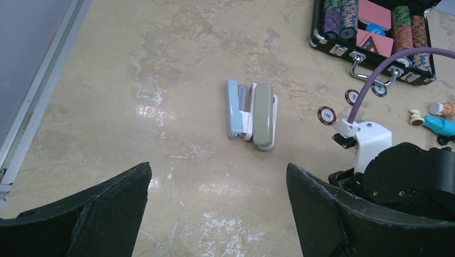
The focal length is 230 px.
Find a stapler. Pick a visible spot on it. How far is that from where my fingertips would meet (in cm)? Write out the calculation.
Where the fingertips would meet: pixel (218, 168), depth ≈ 14.8 cm
Stapler: pixel (251, 122), depth ≈ 37.5 cm
Forward = object depth - fingertip depth = 37.5 - 14.8 = 22.7 cm
Right of the fingertips ≈ 4.2 cm
Down from the fingertips ≈ -3.7 cm
Distance = sqrt(forward^2 + right^2 + down^2) = sqrt(22.7^2 + 4.2^2 + (-3.7)^2) = 23.4 cm
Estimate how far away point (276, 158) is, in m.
0.398
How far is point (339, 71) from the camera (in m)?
0.498
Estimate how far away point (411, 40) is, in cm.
51.7
